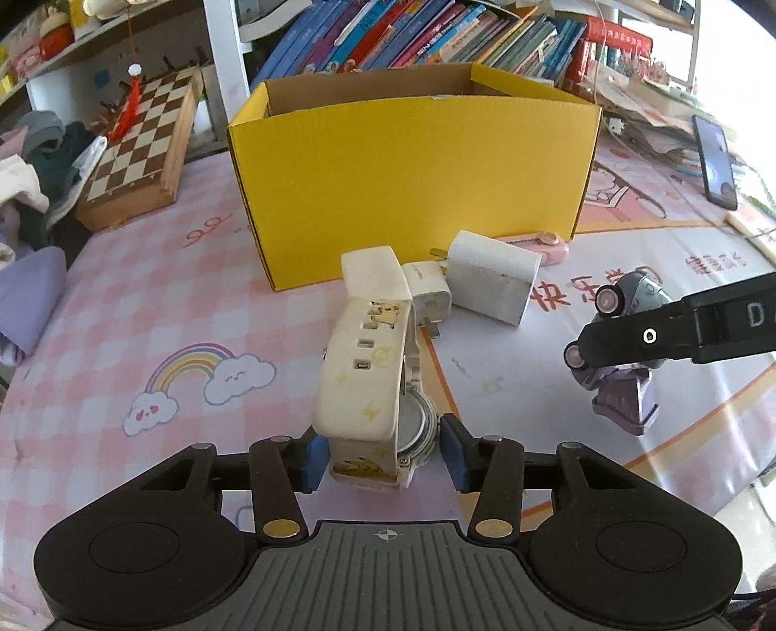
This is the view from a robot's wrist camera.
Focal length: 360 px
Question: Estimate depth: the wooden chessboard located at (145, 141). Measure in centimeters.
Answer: 34.1 cm, roughly.

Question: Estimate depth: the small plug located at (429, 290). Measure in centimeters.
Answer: 19.6 cm, roughly.

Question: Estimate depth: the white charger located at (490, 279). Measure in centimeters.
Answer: 19.3 cm, roughly.

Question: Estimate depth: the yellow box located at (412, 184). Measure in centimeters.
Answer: 20.3 cm, roughly.

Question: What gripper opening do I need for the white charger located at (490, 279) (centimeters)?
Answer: My estimate is 5.1 cm.

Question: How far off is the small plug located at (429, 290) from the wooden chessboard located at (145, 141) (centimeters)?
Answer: Approximately 43.5 cm.

